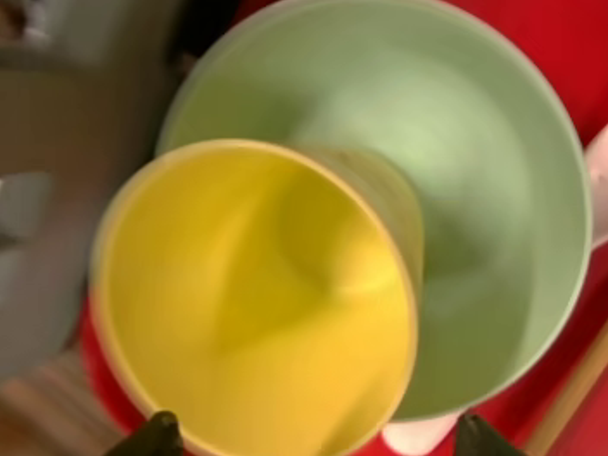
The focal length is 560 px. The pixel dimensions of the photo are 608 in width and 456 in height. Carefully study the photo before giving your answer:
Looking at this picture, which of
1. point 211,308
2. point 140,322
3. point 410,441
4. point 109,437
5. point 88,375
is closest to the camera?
point 140,322

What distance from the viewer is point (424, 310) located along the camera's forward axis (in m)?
0.184

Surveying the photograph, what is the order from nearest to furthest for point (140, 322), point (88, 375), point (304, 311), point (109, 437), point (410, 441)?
point (140, 322), point (304, 311), point (410, 441), point (88, 375), point (109, 437)

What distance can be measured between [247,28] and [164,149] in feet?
0.137

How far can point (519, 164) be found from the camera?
6.21 inches

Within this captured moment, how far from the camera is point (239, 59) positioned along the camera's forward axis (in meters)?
0.151

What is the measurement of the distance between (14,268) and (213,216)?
7.8 centimetres

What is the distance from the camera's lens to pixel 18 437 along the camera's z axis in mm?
288

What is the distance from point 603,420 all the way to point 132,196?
0.555 feet

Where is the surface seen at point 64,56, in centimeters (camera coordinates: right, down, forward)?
(-6.1, -4.4, 14.5)

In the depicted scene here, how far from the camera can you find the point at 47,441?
281 millimetres

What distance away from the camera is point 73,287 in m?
0.227

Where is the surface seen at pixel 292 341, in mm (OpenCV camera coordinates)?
(-3, 34, 170)

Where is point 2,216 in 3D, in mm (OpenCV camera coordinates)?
(-90, -3, 169)

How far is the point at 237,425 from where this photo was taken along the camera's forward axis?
138 millimetres

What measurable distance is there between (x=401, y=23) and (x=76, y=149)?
10.2 cm

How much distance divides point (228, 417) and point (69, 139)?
0.092m

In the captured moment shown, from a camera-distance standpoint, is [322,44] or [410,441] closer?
[322,44]

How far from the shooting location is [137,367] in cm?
13.6

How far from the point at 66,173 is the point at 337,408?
109mm

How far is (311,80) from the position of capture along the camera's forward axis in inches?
6.48

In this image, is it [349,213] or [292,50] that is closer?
[292,50]

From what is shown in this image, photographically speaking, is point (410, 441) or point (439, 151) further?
point (410, 441)
